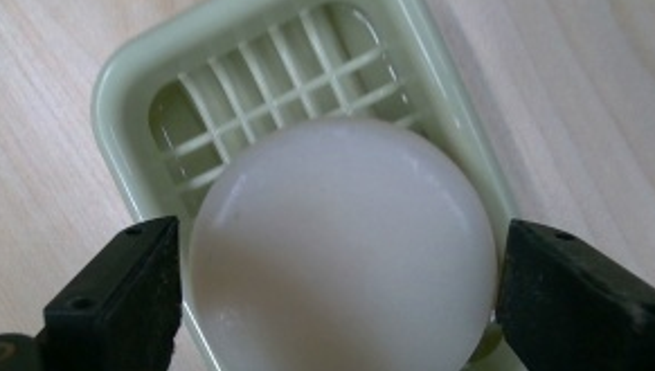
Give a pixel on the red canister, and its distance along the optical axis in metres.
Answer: red canister not found
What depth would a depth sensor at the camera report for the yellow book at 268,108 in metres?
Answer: not in frame
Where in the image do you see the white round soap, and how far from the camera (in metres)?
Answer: 341,266, 0.076 meters
